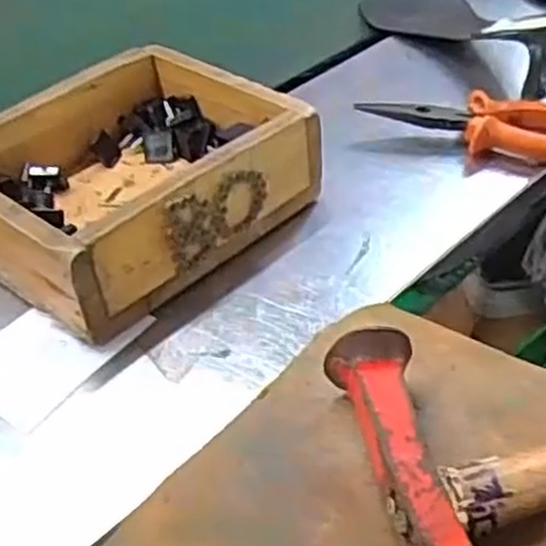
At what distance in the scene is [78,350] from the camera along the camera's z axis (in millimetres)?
413

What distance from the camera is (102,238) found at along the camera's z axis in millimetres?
380

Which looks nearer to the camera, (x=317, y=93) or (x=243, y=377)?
(x=243, y=377)

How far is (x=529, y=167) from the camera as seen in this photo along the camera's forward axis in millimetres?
525

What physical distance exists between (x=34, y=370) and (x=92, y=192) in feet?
0.447

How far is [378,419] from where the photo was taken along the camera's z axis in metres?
0.296

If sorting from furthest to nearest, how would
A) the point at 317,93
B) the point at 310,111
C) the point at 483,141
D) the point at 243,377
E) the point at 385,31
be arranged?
the point at 385,31 > the point at 317,93 > the point at 483,141 > the point at 310,111 > the point at 243,377

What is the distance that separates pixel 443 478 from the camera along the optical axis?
277 millimetres

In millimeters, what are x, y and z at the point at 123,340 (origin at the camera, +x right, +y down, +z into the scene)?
(-78, 35, 413)

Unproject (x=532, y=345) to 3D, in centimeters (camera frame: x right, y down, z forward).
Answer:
(23.0, 6.4, 69.7)

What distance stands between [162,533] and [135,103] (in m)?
0.323

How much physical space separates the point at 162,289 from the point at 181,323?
21 millimetres

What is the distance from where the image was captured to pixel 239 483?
306 millimetres

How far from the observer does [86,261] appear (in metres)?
0.379

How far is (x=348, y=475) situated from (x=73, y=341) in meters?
0.178

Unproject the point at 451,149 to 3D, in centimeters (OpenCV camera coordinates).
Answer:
(12.1, -8.4, 54.2)

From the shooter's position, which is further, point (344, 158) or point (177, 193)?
point (344, 158)

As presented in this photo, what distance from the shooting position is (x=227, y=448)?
1.046 feet

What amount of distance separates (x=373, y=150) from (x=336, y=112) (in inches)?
1.61

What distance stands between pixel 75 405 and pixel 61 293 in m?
0.056

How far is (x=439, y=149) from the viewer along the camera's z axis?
21.33 inches

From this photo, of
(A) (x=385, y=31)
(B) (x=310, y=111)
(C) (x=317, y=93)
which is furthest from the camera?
(A) (x=385, y=31)
